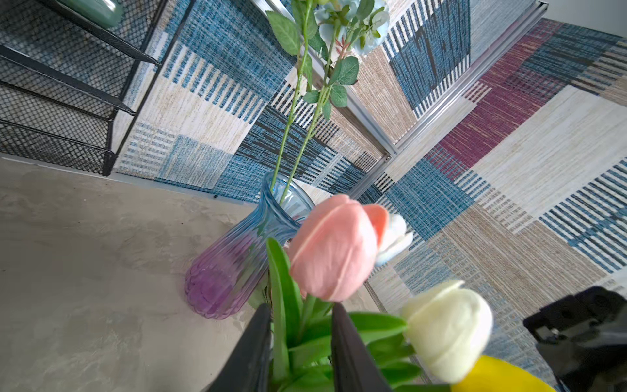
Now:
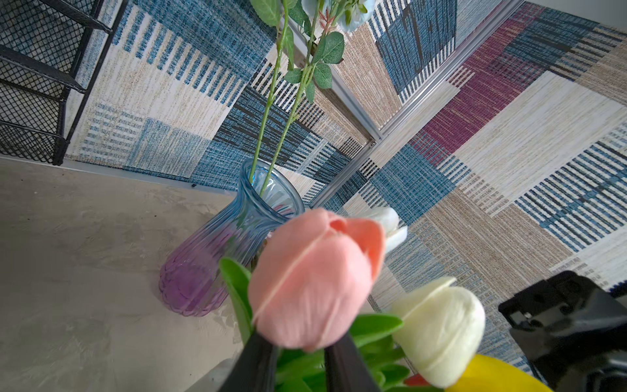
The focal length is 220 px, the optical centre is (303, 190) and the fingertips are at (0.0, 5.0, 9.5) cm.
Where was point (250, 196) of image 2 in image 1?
[271, 205]
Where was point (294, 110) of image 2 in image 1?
[311, 127]
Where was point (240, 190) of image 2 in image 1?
[262, 200]
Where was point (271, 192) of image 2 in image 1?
[289, 203]
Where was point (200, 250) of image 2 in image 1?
[222, 256]
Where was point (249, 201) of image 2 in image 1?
[269, 210]
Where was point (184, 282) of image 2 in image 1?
[207, 286]
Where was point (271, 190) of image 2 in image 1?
[289, 201]
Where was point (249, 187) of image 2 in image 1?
[270, 197]
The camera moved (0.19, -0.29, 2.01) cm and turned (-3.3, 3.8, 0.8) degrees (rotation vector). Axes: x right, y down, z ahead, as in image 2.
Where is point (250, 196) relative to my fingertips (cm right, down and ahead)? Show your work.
Same point in image 1: (271, 205)
Lens distortion: small
With the camera's turn undone = (271, 205) rotated by (3.3, -3.8, -0.8) degrees = (256, 193)
Parallax in x = 256 - 250 = 6 px, too small to triangulate
Depth by eye ≈ 23.3 cm
Right of the camera = (x - centre x) × depth / focal length = (250 - 303) × 23.3 / 220 = -5.6 cm
Down from the camera = (y - centre y) × depth / focal length = (196 - 190) × 23.3 / 220 = 0.6 cm
Offset = (right, down, depth) - fingertips = (-5.6, 0.6, 23.3) - (0.0, 5.0, 9.5) = (-5.6, -4.4, 13.8) cm
Between the fingers? no
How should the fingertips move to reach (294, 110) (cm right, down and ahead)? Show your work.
Same point in image 1: (311, 127)
Lens distortion: small
With the camera's turn undone = (311, 127) rotated by (3.3, -3.8, -0.8) degrees = (295, 113)
Parallax in y = 113 - 110 = 3 px, too small to triangulate
Depth by eye ≈ 30.2 cm
Right of the camera ≈ -1.3 cm
Down from the camera ≈ -10.2 cm
Offset = (right, down, depth) - fingertips = (-1.3, -10.2, 30.2) - (0.0, 5.0, 9.5) = (-1.3, -15.2, 20.7) cm
Between the fingers? no
